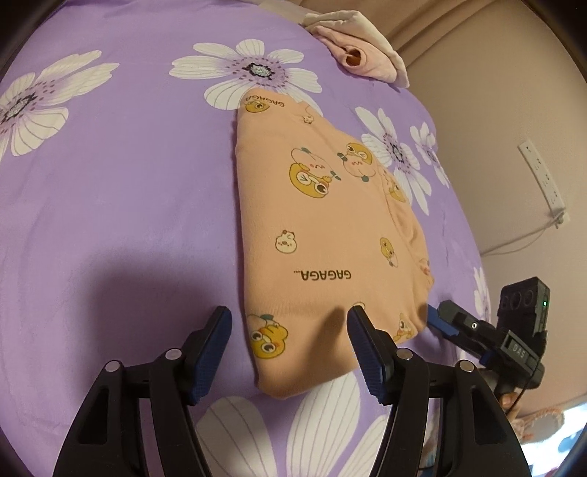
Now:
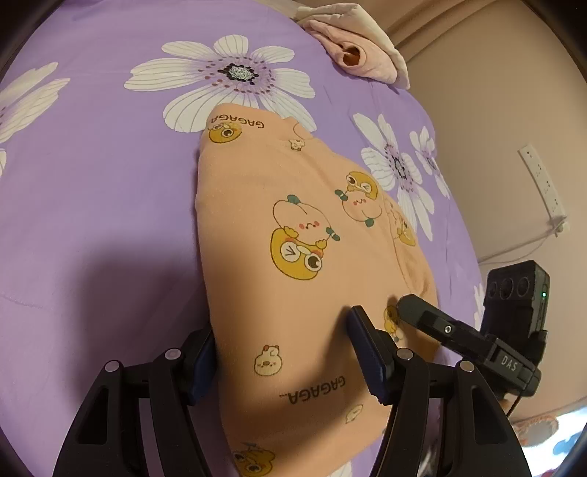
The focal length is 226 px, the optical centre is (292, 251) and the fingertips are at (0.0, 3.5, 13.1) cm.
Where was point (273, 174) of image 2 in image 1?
[291, 134]
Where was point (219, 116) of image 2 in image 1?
[252, 96]
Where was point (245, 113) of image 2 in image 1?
[270, 96]
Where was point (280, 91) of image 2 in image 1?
[293, 86]
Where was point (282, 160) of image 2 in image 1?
[297, 128]
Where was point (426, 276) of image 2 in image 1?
[416, 228]
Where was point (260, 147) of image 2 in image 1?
[281, 118]
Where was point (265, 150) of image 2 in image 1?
[285, 120]
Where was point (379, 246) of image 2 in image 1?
[373, 196]
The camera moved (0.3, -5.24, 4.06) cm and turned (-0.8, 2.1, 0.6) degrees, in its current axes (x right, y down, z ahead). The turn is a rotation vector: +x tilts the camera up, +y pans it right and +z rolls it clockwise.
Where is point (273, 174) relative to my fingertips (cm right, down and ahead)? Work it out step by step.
In image 1: (291, 134)
Lens distortion: too large to triangulate
Depth by eye ≈ 12.1 cm
Right of the camera ≈ -1.1 cm
Down from the camera ≈ -4.3 cm
Offset = (right, down, depth) - fingertips = (-1.1, -4.3, 12.1) - (0.0, 3.5, 13.1) = (-1.1, -7.8, -1.0) cm
Would closing now pinch that exact spot? no
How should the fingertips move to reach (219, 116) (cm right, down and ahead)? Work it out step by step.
In image 1: (252, 96)
Lens distortion: too large to triangulate
Depth by eye ≈ 11.8 cm
Right of the camera ≈ -4.5 cm
Down from the camera ≈ -8.5 cm
Offset = (right, down, depth) - fingertips = (-4.5, -8.5, 11.8) - (0.0, 3.5, 13.1) = (-4.5, -12.0, -1.3) cm
Would closing now pinch that exact spot? no
